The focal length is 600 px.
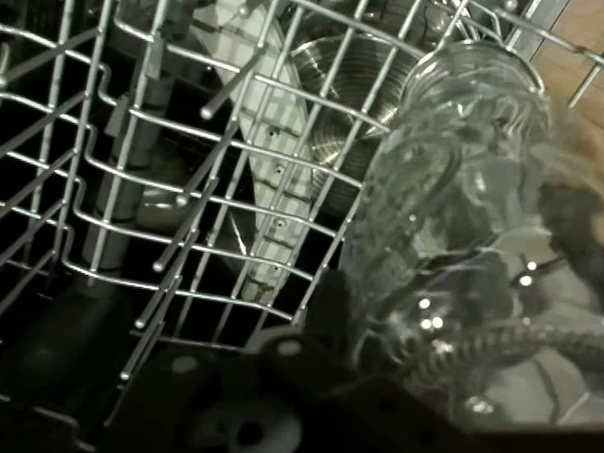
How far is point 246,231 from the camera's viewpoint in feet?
1.40

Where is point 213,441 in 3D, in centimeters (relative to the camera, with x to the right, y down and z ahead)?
(-1.6, 4.0, 11.4)

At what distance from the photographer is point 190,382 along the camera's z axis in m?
0.11

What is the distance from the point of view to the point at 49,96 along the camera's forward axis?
1.233 feet

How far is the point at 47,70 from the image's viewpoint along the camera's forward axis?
38.7 centimetres

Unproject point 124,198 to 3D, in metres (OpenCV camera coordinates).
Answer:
(-0.104, -0.017, 0.376)

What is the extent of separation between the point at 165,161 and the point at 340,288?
270 millimetres

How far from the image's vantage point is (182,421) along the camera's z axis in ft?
0.33

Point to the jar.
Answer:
(479, 188)

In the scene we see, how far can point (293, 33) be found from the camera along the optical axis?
0.31m

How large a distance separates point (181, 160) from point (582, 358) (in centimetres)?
31.6

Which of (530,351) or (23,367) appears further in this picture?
(23,367)

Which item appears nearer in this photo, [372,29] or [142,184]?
[372,29]

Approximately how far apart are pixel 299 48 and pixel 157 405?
0.909ft

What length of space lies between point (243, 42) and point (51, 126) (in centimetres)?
12.9

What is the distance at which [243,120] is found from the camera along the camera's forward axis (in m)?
0.39

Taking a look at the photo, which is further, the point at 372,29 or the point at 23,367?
the point at 23,367

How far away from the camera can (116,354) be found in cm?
42.6
